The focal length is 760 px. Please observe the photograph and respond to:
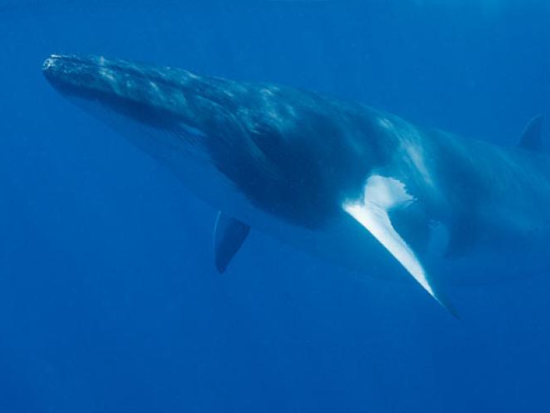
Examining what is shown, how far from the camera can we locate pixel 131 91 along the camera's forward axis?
20.0 feet

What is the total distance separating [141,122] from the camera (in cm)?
621

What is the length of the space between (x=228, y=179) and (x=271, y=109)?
89cm

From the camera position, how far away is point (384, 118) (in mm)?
8985

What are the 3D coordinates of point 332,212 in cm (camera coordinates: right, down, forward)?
(55, 5, 730)

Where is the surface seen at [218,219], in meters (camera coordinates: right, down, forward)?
(-0.73, 0.16, 9.77)

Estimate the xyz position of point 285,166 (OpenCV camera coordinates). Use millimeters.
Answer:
(90, -369, 6911)

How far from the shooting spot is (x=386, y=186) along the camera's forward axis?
25.6 feet

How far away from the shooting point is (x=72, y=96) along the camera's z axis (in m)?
6.11

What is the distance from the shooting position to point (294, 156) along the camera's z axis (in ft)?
22.8

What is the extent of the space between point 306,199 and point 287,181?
29 cm

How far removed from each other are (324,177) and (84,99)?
93.2 inches

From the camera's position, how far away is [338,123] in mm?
7883

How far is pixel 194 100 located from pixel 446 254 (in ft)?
13.5

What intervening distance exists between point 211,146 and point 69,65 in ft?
4.50

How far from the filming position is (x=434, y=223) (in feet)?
28.1

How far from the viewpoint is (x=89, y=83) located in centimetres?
598
